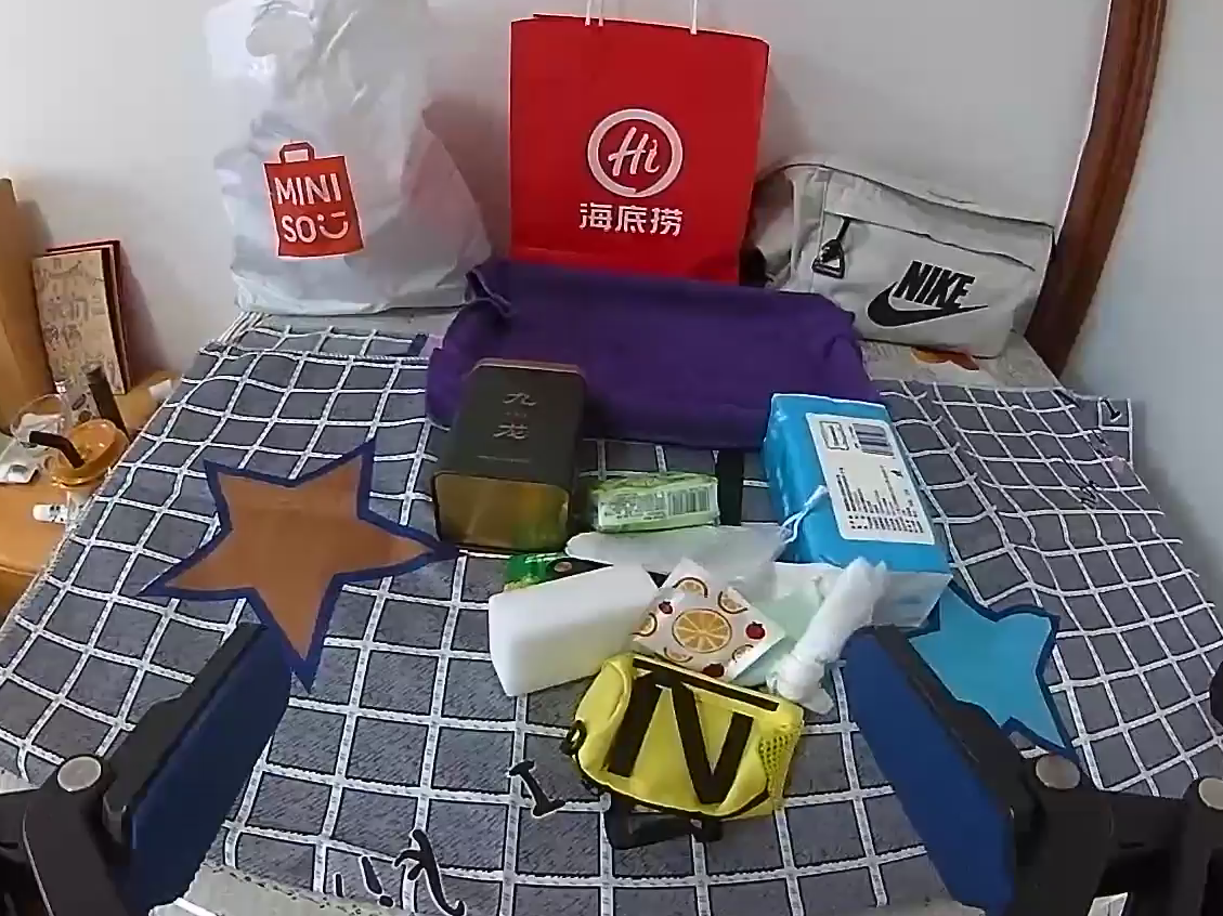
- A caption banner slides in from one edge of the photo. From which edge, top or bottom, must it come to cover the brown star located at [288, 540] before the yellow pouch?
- top
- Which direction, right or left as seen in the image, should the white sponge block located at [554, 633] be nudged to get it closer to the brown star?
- left
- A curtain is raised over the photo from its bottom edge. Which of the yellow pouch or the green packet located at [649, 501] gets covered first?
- the yellow pouch
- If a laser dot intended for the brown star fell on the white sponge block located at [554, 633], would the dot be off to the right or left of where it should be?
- right
